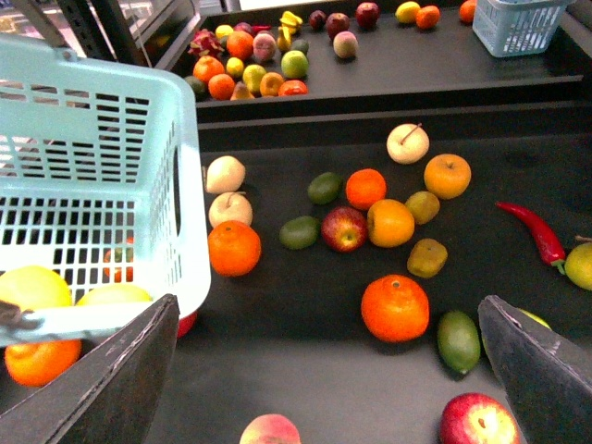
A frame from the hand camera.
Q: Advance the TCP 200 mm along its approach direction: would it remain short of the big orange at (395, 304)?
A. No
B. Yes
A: B
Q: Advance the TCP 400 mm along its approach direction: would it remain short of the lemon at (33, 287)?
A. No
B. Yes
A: A
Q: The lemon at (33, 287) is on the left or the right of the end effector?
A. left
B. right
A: A
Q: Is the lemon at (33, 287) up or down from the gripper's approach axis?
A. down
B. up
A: A
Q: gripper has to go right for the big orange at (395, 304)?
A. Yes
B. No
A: A
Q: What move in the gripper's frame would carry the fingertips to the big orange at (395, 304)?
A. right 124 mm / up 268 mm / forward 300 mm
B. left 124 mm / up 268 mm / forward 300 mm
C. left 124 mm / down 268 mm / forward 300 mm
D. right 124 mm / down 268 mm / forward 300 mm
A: D
